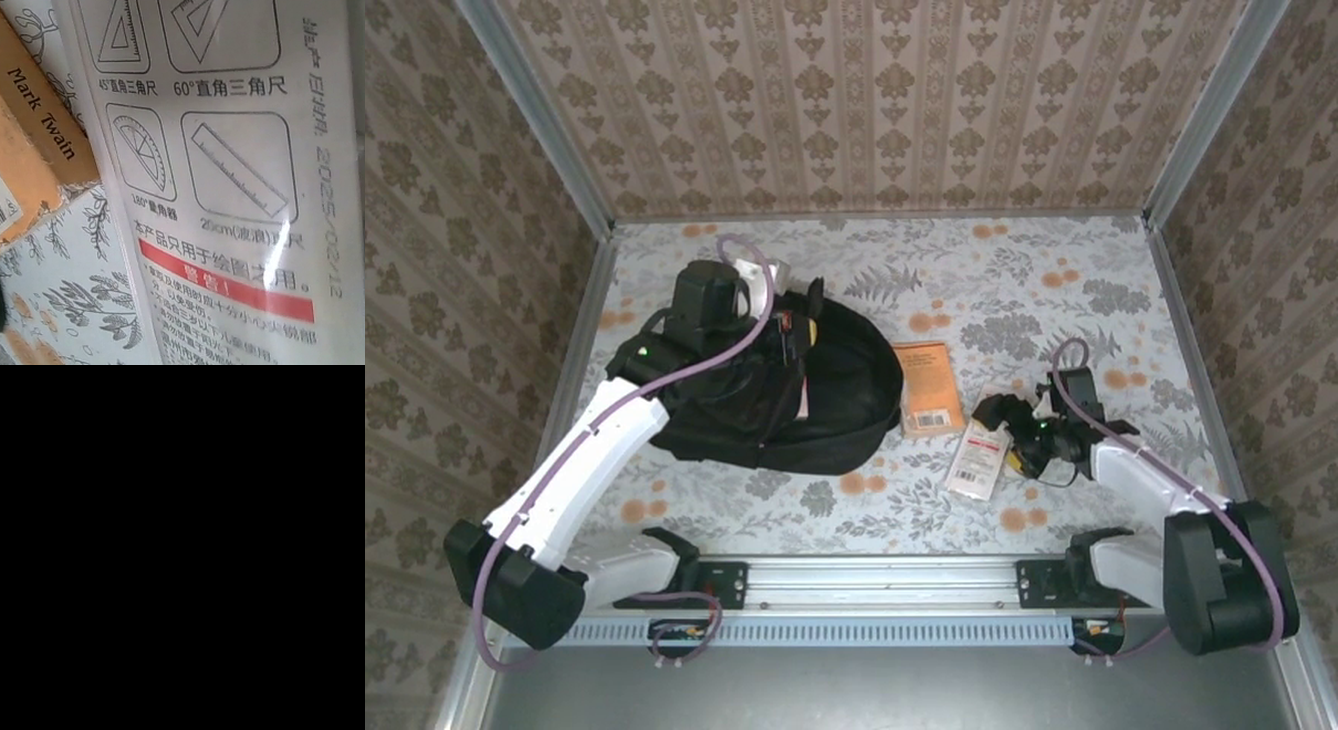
* **up/down move to align with the packet near (218, 137) (tool frame):** Up 3.3 cm
* **the packet near (218, 137) approach depth from the jaw tips:** 0.8 cm
* **sideways move to the packet near (218, 137):** Right 0.9 cm
